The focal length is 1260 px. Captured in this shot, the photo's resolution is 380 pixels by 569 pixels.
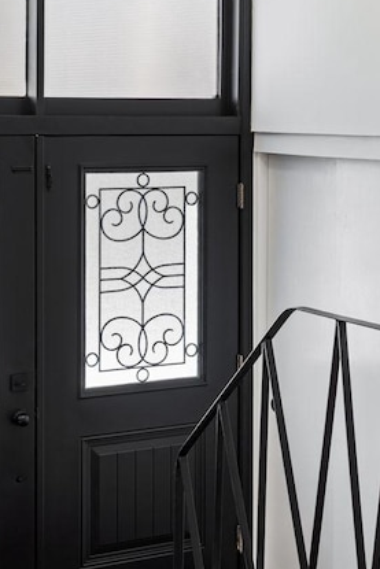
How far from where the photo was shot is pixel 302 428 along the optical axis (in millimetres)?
5252

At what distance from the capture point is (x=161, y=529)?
5286 millimetres

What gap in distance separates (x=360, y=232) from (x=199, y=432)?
1212mm

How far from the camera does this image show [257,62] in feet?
17.1

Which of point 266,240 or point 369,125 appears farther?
point 266,240

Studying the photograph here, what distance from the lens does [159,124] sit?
201 inches

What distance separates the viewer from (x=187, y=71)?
5.21 metres

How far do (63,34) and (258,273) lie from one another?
4.30 ft

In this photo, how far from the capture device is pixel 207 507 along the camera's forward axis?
17.4 feet

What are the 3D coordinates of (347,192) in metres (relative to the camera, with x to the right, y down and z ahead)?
(0.61, -0.35, 4.83)

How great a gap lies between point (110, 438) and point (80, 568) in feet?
1.71

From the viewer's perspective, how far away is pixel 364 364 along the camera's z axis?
15.8 feet

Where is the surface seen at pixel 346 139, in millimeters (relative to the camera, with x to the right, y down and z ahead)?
(587, -545, 4699)

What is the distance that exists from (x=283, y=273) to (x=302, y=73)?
886mm

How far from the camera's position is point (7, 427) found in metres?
4.94

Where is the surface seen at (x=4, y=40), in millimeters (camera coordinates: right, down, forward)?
(-721, -948, 4848)

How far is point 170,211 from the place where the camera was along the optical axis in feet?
17.1

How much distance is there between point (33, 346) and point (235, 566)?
1338 millimetres

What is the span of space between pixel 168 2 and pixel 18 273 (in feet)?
4.20
